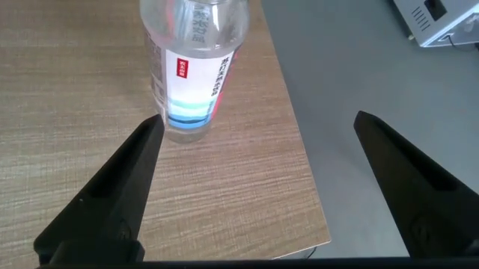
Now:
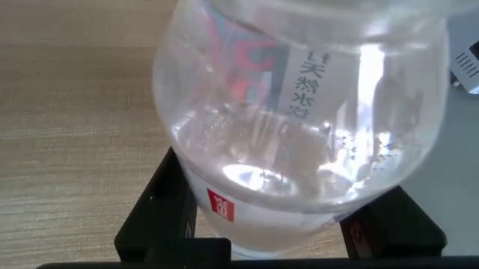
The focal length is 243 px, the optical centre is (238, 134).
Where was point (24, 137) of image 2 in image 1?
out of view
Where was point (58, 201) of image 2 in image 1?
[34, 92]
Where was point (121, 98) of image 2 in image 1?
[77, 16]
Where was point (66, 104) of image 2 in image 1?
[28, 20]
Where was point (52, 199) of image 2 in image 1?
[28, 90]
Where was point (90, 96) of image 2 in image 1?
[49, 13]
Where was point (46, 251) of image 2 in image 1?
[30, 124]
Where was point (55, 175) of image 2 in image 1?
[28, 74]
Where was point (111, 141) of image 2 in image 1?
[72, 50]
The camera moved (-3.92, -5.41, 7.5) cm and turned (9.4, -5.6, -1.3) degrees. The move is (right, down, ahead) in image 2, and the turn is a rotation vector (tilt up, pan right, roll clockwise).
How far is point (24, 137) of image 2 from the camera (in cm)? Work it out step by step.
Match in image 1: out of view, so can't triangulate
Depth by eye ≈ 19.1 cm
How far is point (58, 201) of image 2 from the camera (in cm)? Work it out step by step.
Match in image 1: (34, 92)
Lens distortion: small
With the camera's turn undone = (34, 92) rotated by (-9.4, 5.6, 1.3) degrees = (75, 130)
Parallax in y = 130 − 201 = -71 px
Pixels from centre = 130 − 134 = -4 px
Depth = (focal length × move down − pixels from centre × move ahead) ÷ parallax = (243 × (-5.41) − (-4) × 7.5) ÷ (-71) = (-1314.63 − (-30)) ÷ (-71) = -1284.63 ÷ (-71) = 18.1 cm
